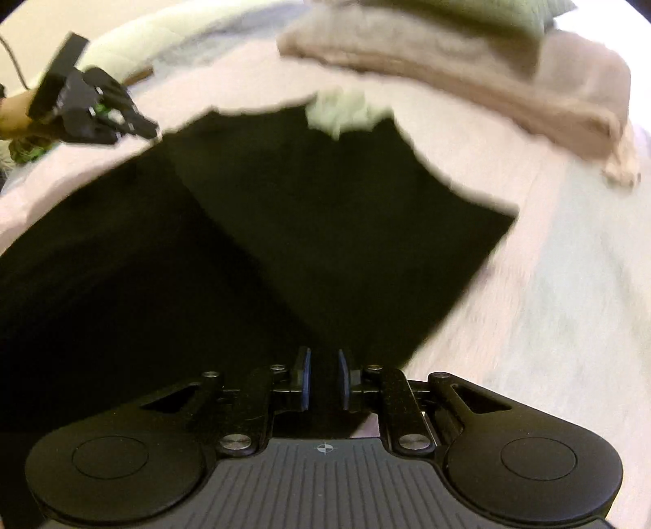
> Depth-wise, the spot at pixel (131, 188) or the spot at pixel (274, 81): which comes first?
The spot at pixel (131, 188).
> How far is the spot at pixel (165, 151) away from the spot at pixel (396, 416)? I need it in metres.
0.404 meters.
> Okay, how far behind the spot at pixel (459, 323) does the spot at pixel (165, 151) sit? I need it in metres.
0.156 meters.
